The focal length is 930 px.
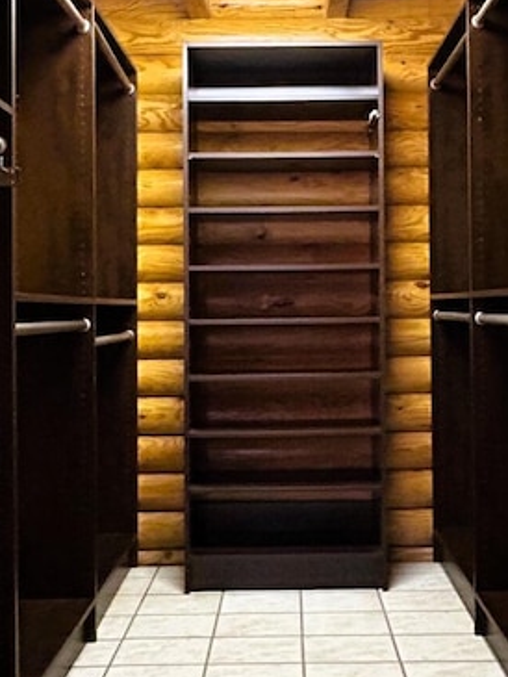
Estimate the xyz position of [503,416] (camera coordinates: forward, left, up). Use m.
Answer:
(2.97, -0.80, -0.25)

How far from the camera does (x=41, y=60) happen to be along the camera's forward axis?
117 inches

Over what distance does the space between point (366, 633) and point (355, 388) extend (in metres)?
1.14

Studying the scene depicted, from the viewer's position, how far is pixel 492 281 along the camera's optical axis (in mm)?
3004

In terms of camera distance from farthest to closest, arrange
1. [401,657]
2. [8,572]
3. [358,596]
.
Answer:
1. [358,596]
2. [401,657]
3. [8,572]

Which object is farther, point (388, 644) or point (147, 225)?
point (147, 225)

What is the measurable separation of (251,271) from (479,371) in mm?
1104

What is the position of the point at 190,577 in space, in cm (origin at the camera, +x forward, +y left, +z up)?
(363, 24, -92)

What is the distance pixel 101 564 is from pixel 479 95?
6.81 ft

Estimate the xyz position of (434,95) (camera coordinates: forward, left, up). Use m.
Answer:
(3.83, -0.76, 1.02)

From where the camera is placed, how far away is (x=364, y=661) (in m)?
2.85

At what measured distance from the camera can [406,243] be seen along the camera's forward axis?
403cm

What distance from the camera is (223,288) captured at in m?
3.93

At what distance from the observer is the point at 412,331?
4034mm

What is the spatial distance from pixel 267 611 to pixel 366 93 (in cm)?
199

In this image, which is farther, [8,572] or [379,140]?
[379,140]

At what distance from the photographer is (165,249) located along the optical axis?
404 centimetres

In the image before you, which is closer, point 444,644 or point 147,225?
point 444,644

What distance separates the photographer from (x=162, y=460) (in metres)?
4.06

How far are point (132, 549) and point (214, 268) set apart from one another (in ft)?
4.09

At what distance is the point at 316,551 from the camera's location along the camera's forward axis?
3.64m

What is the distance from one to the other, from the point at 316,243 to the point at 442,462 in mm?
1066

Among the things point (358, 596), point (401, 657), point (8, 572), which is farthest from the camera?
point (358, 596)
